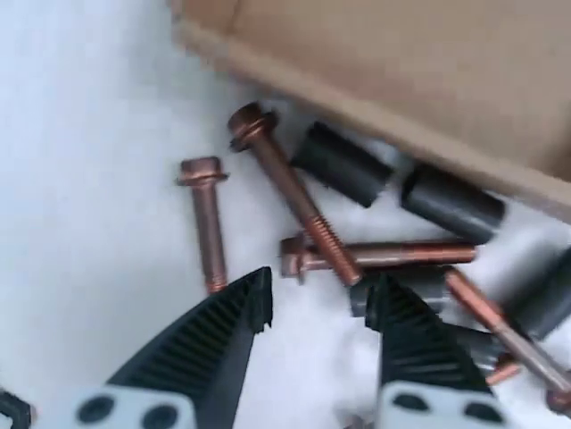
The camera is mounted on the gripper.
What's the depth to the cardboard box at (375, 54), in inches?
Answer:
5.8
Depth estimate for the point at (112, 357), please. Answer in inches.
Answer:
6.8
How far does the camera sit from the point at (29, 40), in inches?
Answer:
5.9
